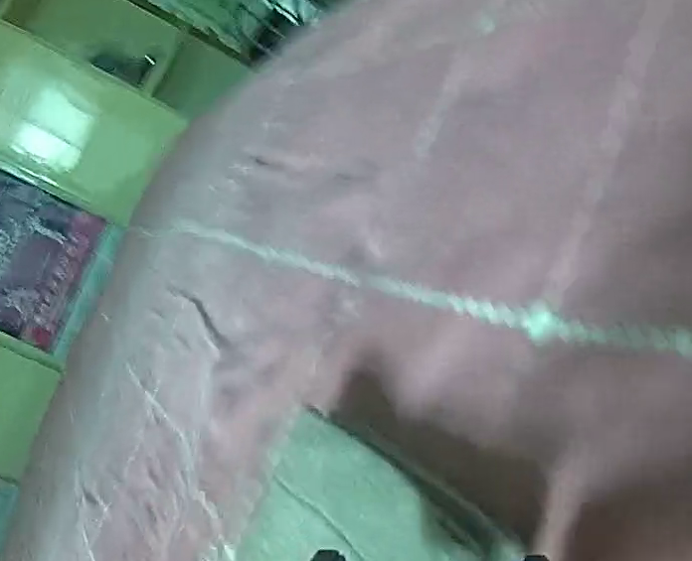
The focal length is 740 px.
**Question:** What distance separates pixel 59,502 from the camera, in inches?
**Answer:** 31.7 inches.

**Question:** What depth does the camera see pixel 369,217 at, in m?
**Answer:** Depth: 0.343 metres.

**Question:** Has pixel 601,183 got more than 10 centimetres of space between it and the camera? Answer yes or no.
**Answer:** Yes

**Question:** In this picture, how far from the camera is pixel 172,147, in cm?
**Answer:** 123.5 centimetres or so.

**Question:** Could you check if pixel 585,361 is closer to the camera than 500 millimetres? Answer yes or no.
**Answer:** Yes

